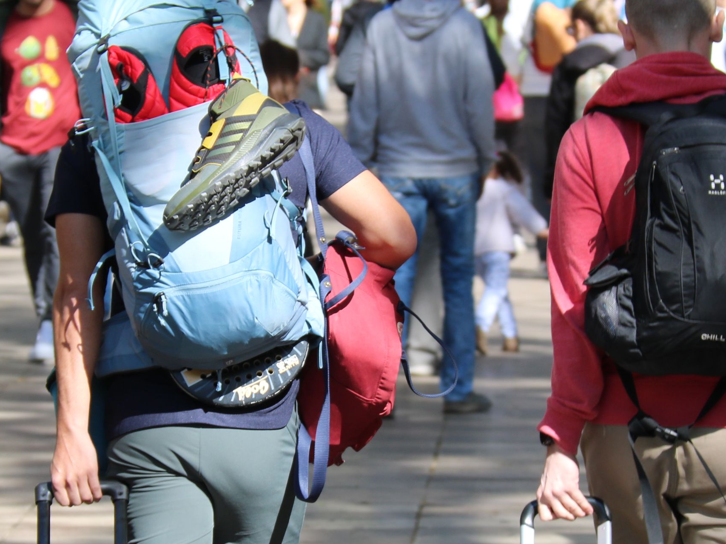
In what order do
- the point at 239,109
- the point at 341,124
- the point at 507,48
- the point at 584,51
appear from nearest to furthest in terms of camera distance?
the point at 239,109, the point at 584,51, the point at 507,48, the point at 341,124

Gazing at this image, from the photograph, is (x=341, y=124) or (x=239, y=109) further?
(x=341, y=124)

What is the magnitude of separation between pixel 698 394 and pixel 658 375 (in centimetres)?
9

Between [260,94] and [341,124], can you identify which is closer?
[260,94]

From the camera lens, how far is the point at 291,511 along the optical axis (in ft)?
28.1

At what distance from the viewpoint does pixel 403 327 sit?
20.9 meters

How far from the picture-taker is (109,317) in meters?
8.45

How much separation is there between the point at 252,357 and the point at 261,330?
8.7 inches

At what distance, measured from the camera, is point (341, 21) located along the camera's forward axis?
3901cm

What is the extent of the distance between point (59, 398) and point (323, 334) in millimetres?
510

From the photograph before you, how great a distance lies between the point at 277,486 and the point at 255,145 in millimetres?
944

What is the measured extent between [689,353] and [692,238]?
0.70 feet

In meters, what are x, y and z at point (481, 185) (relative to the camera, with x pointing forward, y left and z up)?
(20.24, -0.53, 0.39)

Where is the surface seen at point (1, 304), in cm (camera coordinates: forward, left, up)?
(2841, 229, -21)

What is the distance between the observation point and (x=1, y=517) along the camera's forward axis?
53.8ft

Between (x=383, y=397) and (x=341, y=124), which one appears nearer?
(x=383, y=397)

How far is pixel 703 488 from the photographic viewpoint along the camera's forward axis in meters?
8.23

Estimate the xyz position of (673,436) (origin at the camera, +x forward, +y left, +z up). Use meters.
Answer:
(8.22, -0.57, -0.30)

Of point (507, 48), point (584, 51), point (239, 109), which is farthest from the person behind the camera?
point (507, 48)

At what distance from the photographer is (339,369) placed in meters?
8.53

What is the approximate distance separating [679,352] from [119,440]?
3.63 ft

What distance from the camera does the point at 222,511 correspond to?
333 inches

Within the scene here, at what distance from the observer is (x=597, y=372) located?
8.32 m
